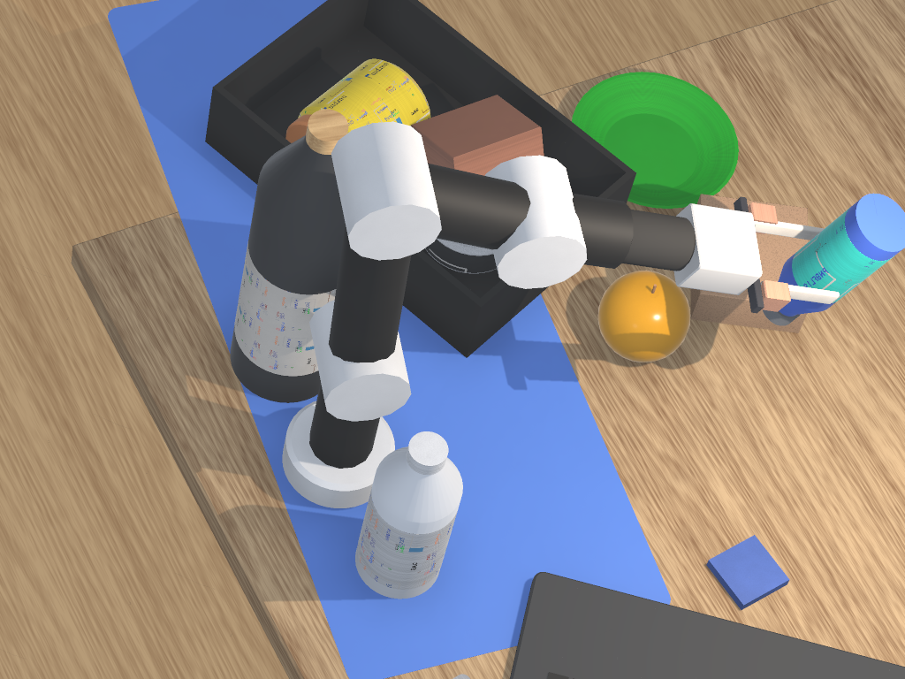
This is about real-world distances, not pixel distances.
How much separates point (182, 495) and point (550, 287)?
2.536 ft

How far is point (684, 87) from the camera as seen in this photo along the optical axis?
2.73 m

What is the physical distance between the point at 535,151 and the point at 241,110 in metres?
0.25

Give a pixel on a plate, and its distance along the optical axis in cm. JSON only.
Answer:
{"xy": [662, 136], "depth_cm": 271.8}

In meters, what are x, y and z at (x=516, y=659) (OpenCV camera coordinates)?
(0.049, 0.247, 2.399)

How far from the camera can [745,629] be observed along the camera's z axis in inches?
96.21

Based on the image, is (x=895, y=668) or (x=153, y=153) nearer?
(x=895, y=668)

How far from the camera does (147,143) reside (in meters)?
3.51

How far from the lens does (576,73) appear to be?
366.1 centimetres

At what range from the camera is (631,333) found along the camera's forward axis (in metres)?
2.54

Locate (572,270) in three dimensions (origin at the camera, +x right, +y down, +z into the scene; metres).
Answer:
(0.087, -0.050, 2.254)

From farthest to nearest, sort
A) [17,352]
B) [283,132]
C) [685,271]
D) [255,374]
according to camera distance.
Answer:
[17,352] → [283,132] → [255,374] → [685,271]

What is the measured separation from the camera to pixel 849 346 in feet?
8.62

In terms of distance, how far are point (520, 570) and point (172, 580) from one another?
826mm

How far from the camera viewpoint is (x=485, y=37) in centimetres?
367.1

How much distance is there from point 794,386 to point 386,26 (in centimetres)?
47.8

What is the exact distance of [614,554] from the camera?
247.8 cm

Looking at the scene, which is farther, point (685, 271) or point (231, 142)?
point (231, 142)
